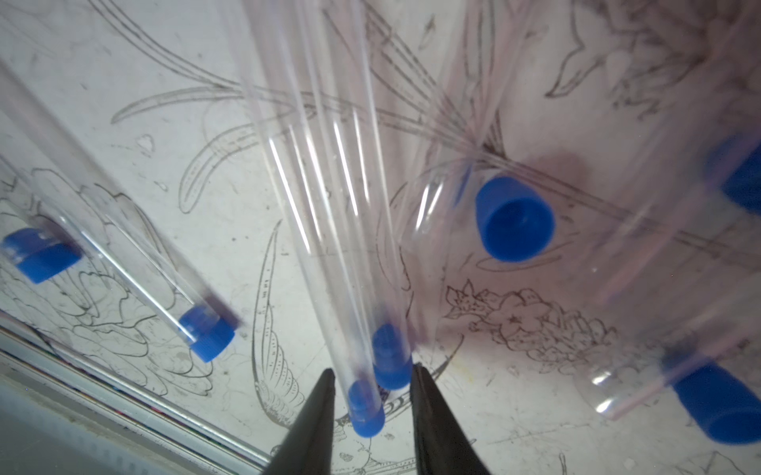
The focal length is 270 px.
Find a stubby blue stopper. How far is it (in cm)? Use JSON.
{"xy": [392, 367], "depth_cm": 9.9}
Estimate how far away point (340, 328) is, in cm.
11.2
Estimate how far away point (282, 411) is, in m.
0.148
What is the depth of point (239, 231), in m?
0.100
